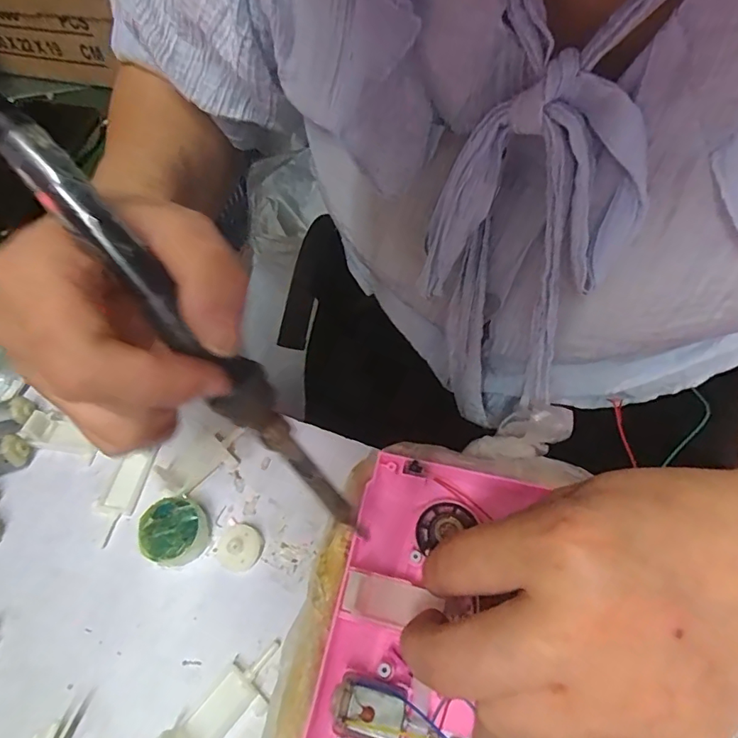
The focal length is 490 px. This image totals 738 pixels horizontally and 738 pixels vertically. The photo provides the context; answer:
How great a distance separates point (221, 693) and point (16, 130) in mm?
234

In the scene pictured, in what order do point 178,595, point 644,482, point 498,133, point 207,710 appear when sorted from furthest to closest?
point 178,595 → point 207,710 → point 498,133 → point 644,482

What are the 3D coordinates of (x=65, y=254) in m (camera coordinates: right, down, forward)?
(-0.093, -0.035, 0.145)

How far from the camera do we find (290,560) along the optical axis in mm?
250

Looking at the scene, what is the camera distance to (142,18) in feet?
0.848

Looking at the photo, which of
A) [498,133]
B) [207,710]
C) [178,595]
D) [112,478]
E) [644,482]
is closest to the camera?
[644,482]

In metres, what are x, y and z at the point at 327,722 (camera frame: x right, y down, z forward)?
(-0.017, 0.139, 0.190)

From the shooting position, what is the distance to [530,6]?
0.541ft

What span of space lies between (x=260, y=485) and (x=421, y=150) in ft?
0.628

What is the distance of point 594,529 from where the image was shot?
0.475ft

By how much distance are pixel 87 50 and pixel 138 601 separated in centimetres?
53.9

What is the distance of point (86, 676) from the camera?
0.738 ft

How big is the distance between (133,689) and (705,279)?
31.5cm

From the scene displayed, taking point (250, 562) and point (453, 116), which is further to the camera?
point (250, 562)

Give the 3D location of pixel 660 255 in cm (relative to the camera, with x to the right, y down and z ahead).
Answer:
(12.2, -4.8, 20.9)

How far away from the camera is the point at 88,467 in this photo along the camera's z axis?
281 mm

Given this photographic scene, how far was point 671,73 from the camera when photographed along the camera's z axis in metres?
0.167

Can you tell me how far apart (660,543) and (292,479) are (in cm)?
18.3

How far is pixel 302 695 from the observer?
183 millimetres

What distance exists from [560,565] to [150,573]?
20.7cm

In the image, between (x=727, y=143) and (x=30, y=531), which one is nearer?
(x=727, y=143)

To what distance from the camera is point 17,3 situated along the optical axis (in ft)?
1.565
